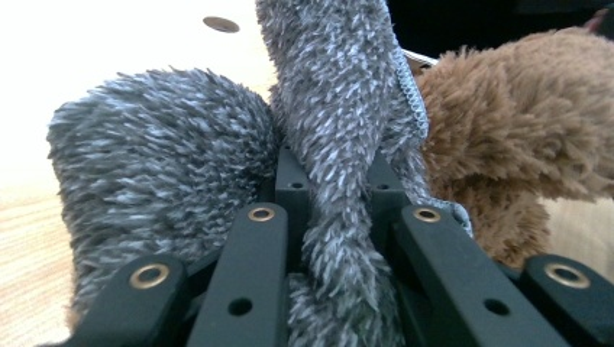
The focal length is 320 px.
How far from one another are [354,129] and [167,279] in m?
0.062

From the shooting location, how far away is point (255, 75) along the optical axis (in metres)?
0.354

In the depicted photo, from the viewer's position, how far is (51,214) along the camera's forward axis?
176 millimetres

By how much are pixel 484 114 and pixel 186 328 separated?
14.8 cm

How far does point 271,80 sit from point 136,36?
15.1 cm

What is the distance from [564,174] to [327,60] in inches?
4.89

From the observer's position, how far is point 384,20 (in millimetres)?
105

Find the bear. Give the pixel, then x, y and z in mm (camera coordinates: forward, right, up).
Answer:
(509,145), at (143, 93, 13)

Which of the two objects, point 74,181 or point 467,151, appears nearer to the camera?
point 74,181

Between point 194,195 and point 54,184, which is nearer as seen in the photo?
point 194,195

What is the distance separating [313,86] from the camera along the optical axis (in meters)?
0.097

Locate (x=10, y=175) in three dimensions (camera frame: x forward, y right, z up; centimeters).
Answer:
(18.5, -17.6, -0.1)

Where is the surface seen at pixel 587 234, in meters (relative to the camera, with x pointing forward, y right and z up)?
(0.320, 0.287, -0.063)

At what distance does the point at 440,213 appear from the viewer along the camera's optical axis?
7.8 cm

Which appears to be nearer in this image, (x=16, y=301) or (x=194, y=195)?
(x=194, y=195)

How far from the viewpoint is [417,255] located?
2.65 inches

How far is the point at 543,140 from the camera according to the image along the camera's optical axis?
5.47 inches

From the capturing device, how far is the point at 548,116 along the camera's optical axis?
0.445ft
